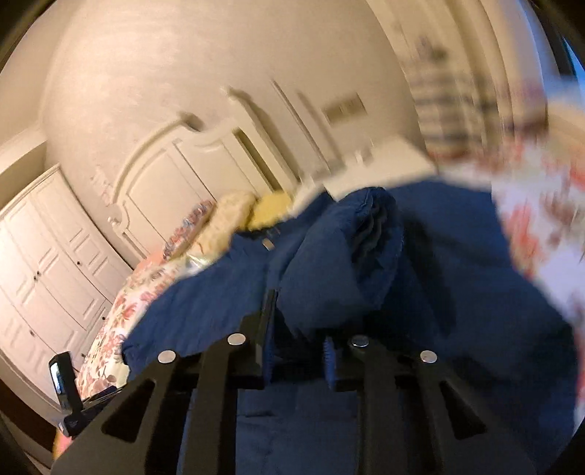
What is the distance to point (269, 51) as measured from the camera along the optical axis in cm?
72.0

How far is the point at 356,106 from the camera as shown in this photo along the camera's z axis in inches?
32.93

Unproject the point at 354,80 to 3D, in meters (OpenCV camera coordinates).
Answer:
(0.260, -0.669, 0.762)

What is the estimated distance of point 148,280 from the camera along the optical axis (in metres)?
0.497

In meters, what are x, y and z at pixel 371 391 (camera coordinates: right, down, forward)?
(0.024, 0.046, 0.053)

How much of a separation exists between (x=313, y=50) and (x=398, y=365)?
3.424 feet

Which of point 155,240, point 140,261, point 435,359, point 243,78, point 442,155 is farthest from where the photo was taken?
point 140,261

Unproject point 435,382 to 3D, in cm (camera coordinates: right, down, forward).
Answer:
(4.6, 4.6, 5.0)

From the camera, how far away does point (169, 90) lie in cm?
84.8

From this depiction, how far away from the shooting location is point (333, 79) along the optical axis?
77.5cm

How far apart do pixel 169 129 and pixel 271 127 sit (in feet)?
1.816

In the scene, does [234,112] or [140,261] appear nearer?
[234,112]

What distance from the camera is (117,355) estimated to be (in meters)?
0.326

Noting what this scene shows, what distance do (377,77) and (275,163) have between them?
618 millimetres

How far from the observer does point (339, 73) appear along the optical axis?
0.755 meters

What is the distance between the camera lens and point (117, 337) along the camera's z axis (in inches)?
14.53

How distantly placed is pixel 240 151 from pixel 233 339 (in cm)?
105.7

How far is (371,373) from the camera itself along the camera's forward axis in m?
0.060

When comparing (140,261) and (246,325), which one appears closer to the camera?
(246,325)

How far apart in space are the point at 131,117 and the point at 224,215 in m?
0.901

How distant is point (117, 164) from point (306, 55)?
137.9cm

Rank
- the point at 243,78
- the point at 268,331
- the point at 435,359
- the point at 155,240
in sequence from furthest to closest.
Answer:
the point at 155,240 → the point at 243,78 → the point at 268,331 → the point at 435,359

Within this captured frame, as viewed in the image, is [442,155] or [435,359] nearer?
[435,359]
